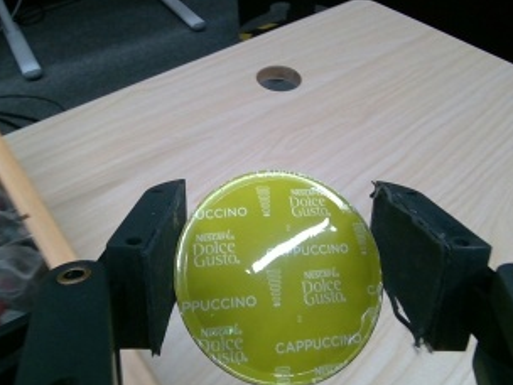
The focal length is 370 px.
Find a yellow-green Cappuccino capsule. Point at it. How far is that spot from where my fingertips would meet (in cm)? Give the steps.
Where the fingertips would meet: at (281, 215), depth ≈ 11.4 cm
Yellow-green Cappuccino capsule: at (277, 271), depth ≈ 7.7 cm
Forward = object depth − fingertip depth = 7.7 − 11.4 = -3.7 cm
Right of the fingertips ≈ -0.4 cm
Down from the fingertips ≈ 0.9 cm
Distance = √(forward² + right² + down²) = √((-3.7)² + (-0.4)² + 0.9²) = 3.8 cm
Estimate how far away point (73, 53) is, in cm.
166.5
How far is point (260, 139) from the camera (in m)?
0.346
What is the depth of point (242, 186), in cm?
8.4
